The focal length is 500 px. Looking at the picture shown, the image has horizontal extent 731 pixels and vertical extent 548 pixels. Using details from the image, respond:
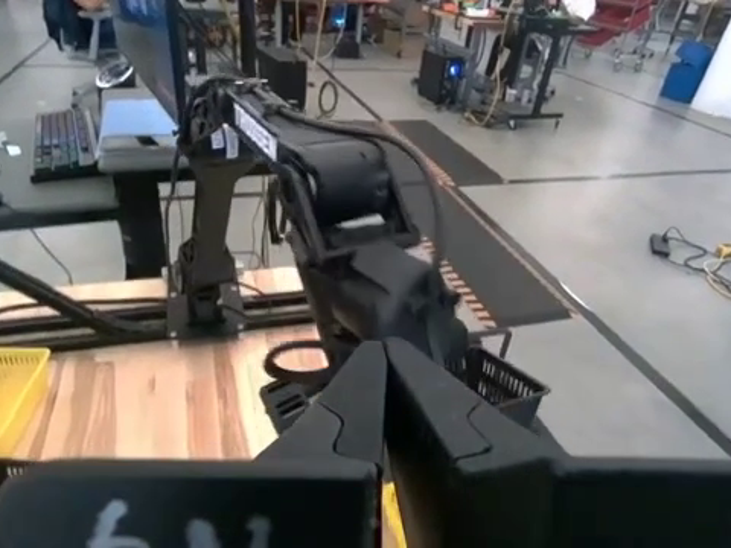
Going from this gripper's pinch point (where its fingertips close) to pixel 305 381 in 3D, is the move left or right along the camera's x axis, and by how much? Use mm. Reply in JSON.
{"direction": "left", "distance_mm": 55}

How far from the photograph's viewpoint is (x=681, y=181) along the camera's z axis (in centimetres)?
403.1

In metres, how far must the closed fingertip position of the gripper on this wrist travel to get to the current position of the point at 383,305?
0.184

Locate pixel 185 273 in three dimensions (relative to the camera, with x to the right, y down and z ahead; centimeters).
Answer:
(-28.4, -0.1, 75.9)

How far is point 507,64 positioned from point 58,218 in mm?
4884

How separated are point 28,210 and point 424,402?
46.15 inches

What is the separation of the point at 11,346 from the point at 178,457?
347mm

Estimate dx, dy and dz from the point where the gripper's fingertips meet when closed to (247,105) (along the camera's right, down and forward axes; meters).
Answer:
(-0.106, -0.165, 0.312)

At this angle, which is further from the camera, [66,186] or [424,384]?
[66,186]

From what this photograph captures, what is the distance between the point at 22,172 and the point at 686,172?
15.363 feet

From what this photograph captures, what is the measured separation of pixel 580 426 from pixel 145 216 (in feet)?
5.388

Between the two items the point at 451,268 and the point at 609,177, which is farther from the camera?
the point at 609,177

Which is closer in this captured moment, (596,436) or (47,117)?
(47,117)

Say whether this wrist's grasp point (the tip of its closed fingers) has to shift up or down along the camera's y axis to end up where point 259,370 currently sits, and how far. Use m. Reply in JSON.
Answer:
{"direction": "down", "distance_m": 0.132}

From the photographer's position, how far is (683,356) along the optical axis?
2245 millimetres

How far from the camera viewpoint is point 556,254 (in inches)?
114.85

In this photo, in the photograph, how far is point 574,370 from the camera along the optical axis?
2.094m

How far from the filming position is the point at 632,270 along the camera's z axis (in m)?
2.845

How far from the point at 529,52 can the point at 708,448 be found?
435.0 cm

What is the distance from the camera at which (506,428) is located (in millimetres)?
67

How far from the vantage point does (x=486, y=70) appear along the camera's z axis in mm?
5181

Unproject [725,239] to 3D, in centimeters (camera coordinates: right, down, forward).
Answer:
(228.8, -21.8, 325.8)

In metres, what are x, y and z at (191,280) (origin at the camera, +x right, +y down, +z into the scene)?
(-0.270, 0.011, 0.746)

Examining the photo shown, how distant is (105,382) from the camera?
70.3 cm

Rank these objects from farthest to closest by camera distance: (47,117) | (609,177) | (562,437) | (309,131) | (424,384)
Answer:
(609,177)
(562,437)
(47,117)
(309,131)
(424,384)

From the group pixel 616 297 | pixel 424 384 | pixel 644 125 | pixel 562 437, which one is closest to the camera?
pixel 424 384

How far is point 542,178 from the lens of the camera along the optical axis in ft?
12.684
